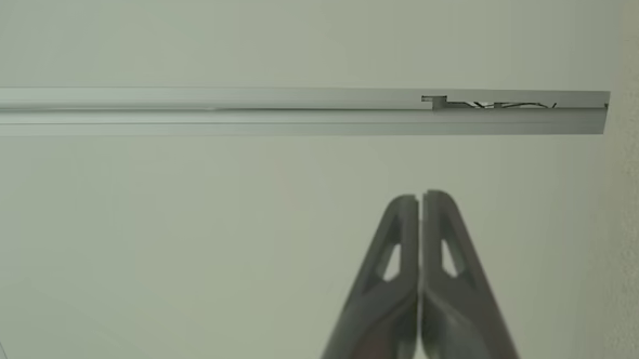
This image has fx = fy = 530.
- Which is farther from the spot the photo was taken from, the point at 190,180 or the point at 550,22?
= point at 190,180
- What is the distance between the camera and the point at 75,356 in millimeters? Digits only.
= 1051
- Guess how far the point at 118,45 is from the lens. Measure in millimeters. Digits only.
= 773
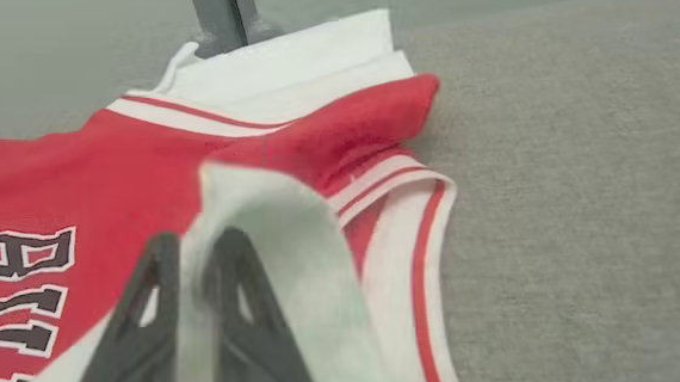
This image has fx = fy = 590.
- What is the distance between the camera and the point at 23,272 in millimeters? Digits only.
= 203
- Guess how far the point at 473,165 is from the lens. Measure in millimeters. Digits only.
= 224
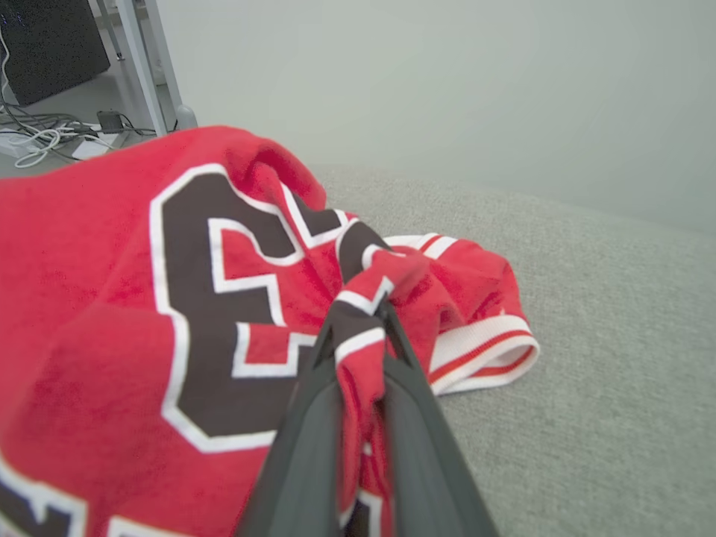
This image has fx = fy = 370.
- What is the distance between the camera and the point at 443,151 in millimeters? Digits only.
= 598
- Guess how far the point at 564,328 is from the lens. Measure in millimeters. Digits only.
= 167
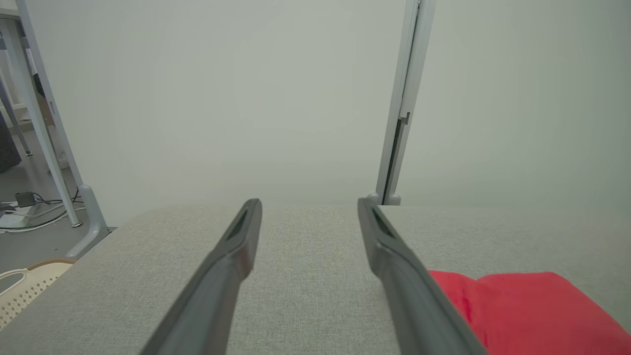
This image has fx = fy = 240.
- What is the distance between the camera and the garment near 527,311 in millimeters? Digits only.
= 225
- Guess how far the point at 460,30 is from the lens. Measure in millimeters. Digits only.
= 615
